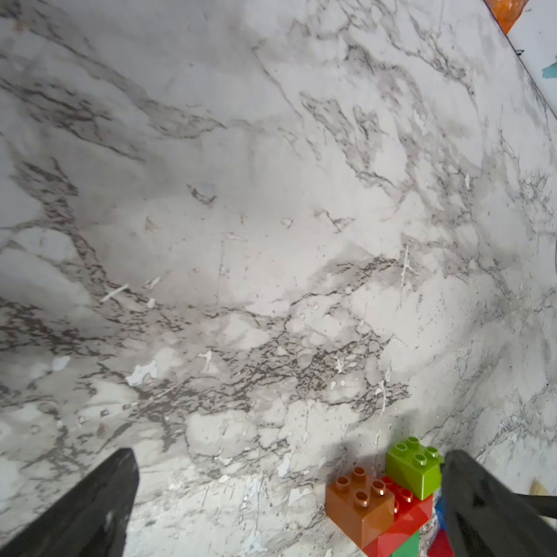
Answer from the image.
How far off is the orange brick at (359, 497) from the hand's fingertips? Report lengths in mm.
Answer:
about 136 millimetres
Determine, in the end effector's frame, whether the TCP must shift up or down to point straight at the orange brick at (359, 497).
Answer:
down
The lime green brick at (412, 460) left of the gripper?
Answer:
no
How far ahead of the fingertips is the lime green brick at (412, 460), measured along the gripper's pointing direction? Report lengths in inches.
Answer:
about 3.5 inches
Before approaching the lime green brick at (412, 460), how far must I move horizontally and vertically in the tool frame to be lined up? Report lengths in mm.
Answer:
right 92 millimetres, down 125 millimetres
